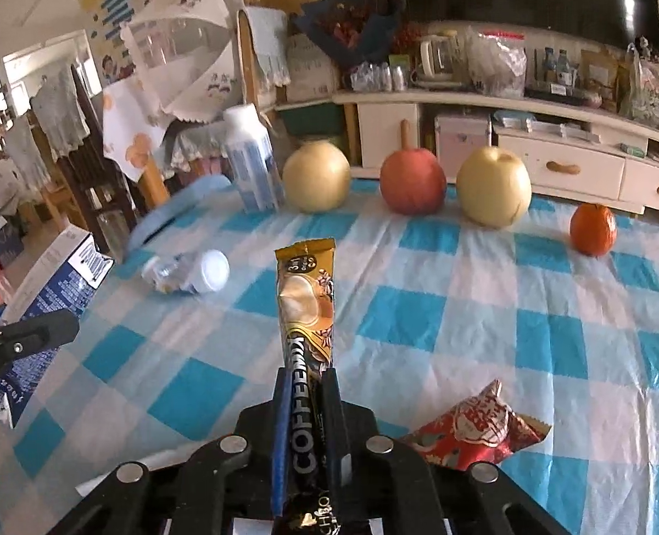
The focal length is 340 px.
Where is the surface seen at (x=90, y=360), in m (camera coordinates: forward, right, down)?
(0.243, -0.217, 0.081)

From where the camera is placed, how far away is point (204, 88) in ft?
3.666

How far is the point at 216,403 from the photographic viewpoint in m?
0.199

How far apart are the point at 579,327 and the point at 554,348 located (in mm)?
34

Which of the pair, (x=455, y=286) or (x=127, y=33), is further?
(x=127, y=33)

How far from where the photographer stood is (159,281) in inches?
11.64

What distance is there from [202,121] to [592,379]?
1.514 meters

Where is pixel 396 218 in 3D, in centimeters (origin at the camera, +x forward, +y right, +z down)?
(35.6, 7.1, -5.3)

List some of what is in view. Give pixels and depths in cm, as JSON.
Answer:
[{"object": "crumpled small bottle", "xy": [188, 273], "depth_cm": 28.7}, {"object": "checked tablecloth", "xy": [474, 315], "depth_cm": 22.9}, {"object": "upright white bottle", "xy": [253, 162], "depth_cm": 38.1}, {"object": "tangerine", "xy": [594, 227], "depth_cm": 24.4}, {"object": "red snack wrapper", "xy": [480, 431], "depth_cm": 13.4}, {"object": "red apple", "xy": [413, 181], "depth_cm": 32.9}]

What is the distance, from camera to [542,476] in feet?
0.412

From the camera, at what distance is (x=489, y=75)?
0.989 meters

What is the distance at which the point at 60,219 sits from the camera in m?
1.573

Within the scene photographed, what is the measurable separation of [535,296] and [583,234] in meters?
0.100

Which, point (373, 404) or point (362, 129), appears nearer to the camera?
point (373, 404)

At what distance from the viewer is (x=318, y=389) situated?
108 mm

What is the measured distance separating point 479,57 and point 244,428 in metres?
1.322

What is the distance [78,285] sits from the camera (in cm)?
14.8

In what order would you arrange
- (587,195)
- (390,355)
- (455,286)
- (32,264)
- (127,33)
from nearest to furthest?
(390,355)
(455,286)
(127,33)
(587,195)
(32,264)
